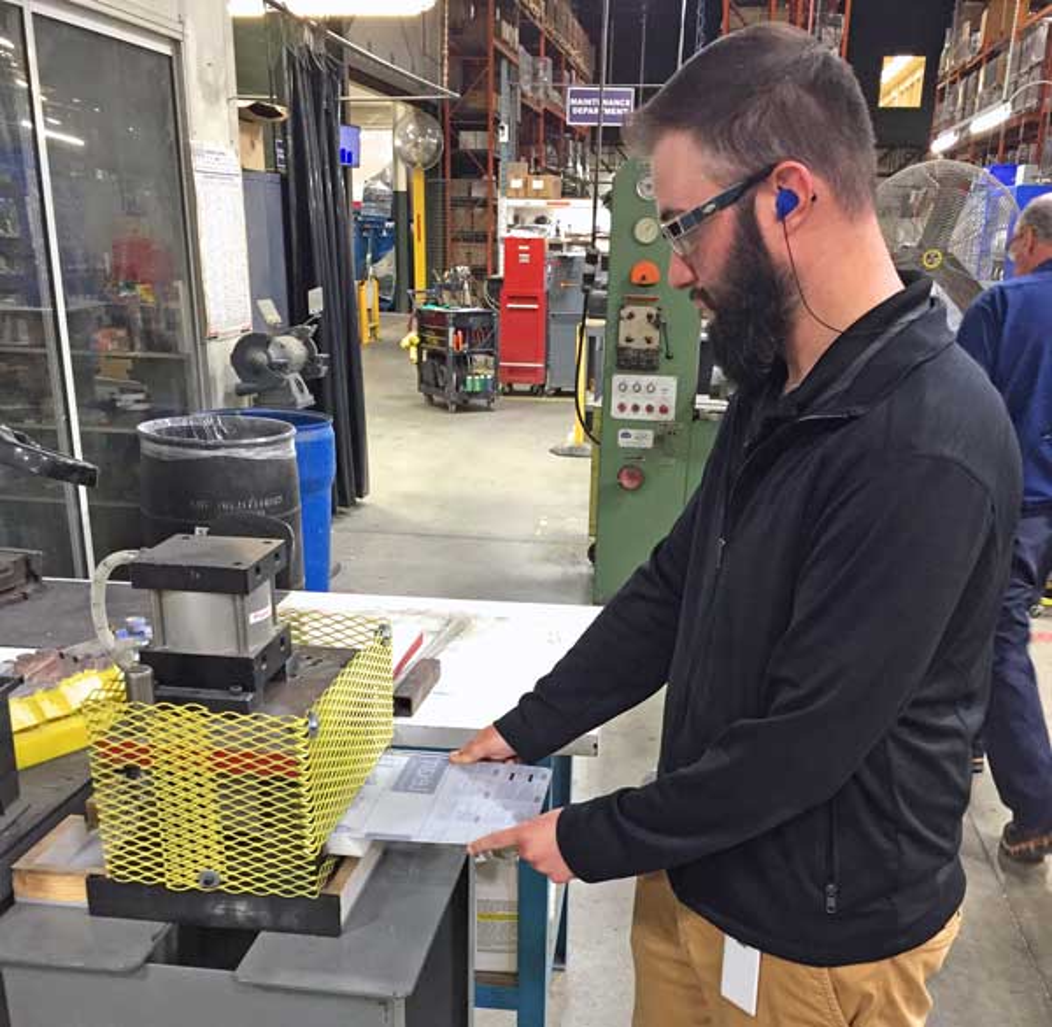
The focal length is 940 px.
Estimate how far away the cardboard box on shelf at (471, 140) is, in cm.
1075.8
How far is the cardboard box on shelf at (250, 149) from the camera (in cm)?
403.5
